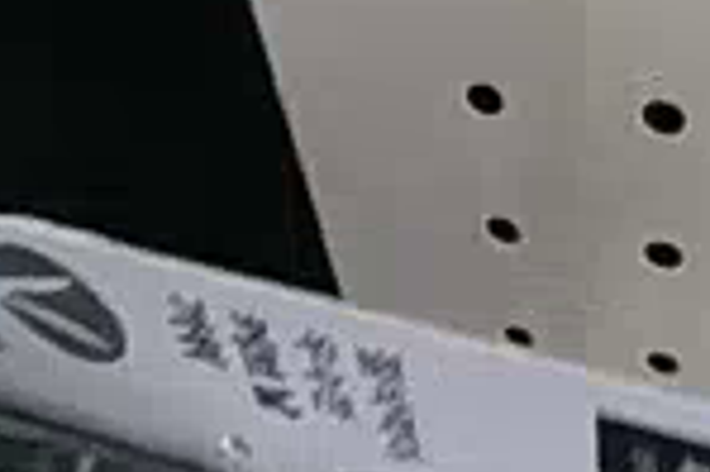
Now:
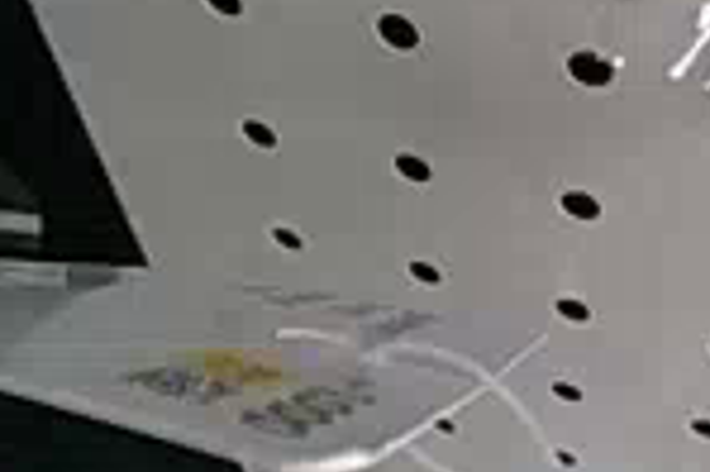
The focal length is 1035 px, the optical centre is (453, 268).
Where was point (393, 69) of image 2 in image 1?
[654, 155]
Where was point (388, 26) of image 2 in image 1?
[652, 112]
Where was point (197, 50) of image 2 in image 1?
[451, 151]
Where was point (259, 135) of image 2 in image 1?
[502, 231]
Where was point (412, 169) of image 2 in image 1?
[663, 256]
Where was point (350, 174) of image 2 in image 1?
[594, 265]
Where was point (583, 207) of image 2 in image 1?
out of view
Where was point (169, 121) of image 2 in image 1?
[411, 224]
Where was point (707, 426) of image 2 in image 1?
out of view
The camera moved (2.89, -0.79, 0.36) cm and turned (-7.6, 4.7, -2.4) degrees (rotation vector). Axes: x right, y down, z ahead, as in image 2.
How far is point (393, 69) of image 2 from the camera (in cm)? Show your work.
Same point in image 1: (654, 155)
Lens distortion: small
Without the rotation = (654, 155) rotated by (7.6, -4.7, 2.4) degrees = (578, 22)
Parallax in x = 578 − 393 = 185 px
Pixels from centre = 578 − 453 = 125 px
Depth = (focal length × move right − pixels from centre × move ahead) ÷ parallax = (1035 × 2.89 − 125 × 0.36) ÷ 185 = (2991.15 − 45) ÷ 185 = 2946.15 ÷ 185 = 15.9 cm
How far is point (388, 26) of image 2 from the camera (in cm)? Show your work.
Same point in image 1: (652, 112)
Lens distortion: small
Without the rotation = (652, 112) rotated by (7.6, -4.7, 2.4) degrees = (579, -22)
Parallax in x = 579 − 388 = 191 px
Pixels from centre = 579 − 453 = 126 px
Depth = (focal length × move right − pixels from centre × move ahead) ÷ parallax = (1035 × 2.89 − 126 × 0.36) ÷ 191 = (2991.15 − 45.36) ÷ 191 = 2945.79 ÷ 191 = 15.4 cm
